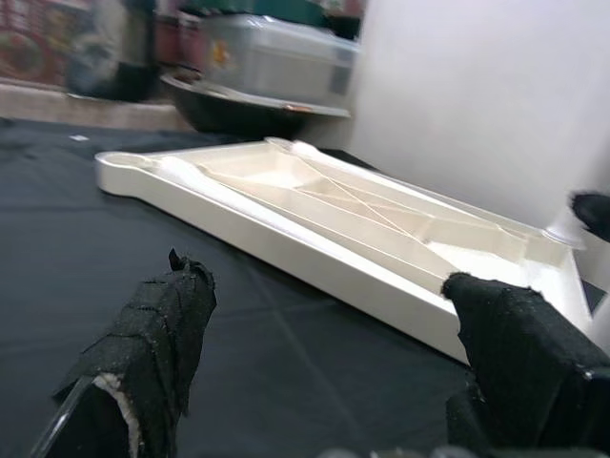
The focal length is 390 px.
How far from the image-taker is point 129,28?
922 millimetres

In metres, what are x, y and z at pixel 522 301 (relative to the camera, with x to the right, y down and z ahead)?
(0.043, 0.015, 0.079)

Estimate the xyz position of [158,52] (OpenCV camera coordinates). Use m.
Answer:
(-0.393, -0.455, 0.999)

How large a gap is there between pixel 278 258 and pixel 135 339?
28.2cm

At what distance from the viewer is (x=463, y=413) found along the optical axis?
86 mm

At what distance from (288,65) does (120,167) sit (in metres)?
0.46

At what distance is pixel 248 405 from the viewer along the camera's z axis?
214mm

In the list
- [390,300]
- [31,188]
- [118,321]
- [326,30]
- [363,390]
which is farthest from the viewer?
[326,30]

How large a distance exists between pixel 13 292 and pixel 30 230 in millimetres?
94

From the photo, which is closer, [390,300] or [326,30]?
[390,300]

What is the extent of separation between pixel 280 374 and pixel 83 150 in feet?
1.57

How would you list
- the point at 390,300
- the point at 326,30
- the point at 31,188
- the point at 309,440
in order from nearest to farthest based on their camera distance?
the point at 309,440 → the point at 390,300 → the point at 31,188 → the point at 326,30

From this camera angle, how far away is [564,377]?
0.209ft

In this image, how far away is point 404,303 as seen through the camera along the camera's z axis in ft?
0.99

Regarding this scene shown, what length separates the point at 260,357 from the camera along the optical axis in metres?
0.25

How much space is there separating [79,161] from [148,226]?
0.681 feet

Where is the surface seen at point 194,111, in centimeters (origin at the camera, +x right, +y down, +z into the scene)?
(-24.1, -24.4, 80.8)

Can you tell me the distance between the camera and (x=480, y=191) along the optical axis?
2.176ft

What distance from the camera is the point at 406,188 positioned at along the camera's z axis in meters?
0.54

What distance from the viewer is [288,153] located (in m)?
0.64

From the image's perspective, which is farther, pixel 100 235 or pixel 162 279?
pixel 100 235

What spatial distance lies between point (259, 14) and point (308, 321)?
679 millimetres
